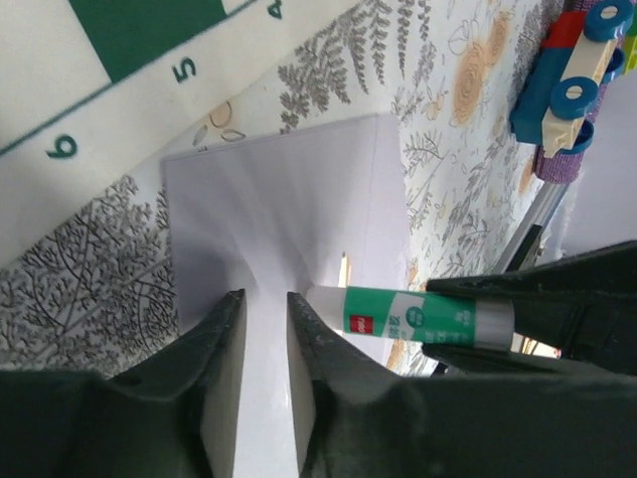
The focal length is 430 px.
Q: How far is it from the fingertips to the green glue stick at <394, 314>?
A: ~2.0in.
